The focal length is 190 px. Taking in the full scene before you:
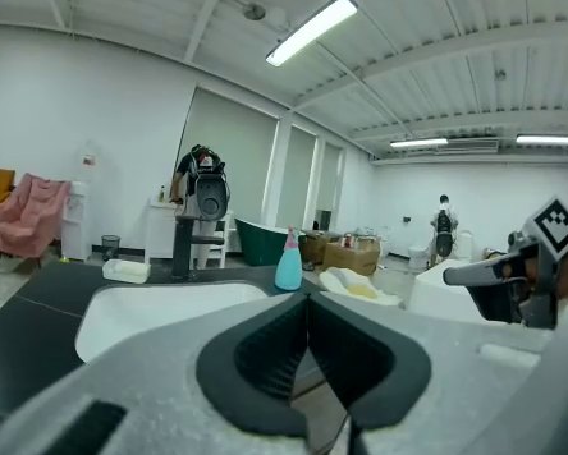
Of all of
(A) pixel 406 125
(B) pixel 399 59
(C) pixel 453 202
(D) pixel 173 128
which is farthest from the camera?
(C) pixel 453 202

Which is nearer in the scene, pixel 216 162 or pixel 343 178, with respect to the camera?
pixel 216 162

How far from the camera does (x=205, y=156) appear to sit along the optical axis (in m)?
1.85

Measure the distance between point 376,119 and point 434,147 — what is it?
175.9cm

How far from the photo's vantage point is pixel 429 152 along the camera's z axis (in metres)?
3.70

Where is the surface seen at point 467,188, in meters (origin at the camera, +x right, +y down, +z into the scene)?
(4.111, -0.748, 3.179)

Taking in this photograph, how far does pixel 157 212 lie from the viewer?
2.12 meters

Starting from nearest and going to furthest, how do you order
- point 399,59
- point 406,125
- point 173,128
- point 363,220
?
1. point 399,59
2. point 173,128
3. point 406,125
4. point 363,220

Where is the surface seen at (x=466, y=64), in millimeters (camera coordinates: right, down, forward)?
(2081, -1826, 1152)

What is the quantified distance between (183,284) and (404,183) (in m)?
5.38

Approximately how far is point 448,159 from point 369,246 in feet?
9.46

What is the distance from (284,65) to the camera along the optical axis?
2163mm

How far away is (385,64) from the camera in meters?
1.60

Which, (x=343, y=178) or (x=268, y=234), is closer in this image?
(x=268, y=234)

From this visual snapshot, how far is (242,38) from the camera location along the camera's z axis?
1.70 meters

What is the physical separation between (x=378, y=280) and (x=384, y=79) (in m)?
3.07

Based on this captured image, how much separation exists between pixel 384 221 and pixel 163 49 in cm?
589.1

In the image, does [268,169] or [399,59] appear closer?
[399,59]

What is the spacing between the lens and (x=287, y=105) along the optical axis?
9.768ft

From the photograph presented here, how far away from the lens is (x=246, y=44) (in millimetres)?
1791

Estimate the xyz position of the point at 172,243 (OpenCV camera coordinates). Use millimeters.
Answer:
(-1375, 223, 2269)

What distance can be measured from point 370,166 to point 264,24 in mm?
4534

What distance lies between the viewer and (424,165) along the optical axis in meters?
3.99
